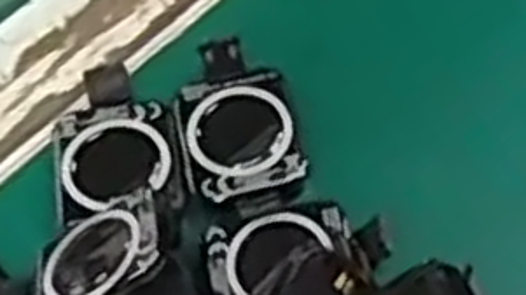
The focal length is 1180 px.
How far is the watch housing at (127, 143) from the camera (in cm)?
32.2
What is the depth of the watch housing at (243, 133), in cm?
33.2
